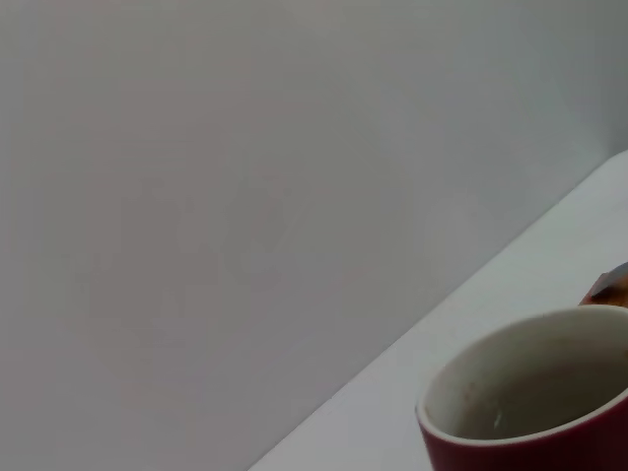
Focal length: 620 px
In camera coordinates, the point at (385, 58) has a depth of 57 centimetres.
Looking through the camera, the point at (524, 301) is about 54 centimetres away.
The camera depth at the point at (173, 378) is 46 centimetres.
